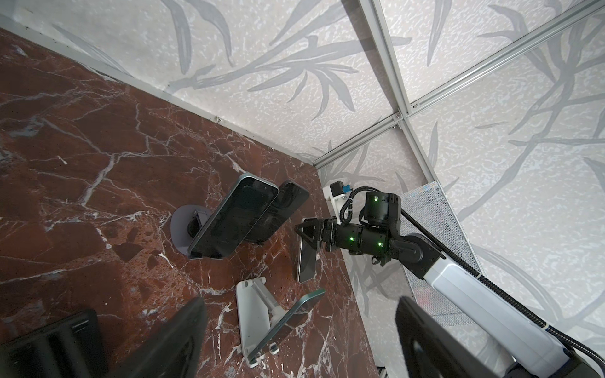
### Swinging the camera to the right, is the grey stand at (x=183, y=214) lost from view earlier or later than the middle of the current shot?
Earlier

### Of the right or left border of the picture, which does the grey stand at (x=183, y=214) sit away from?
Right

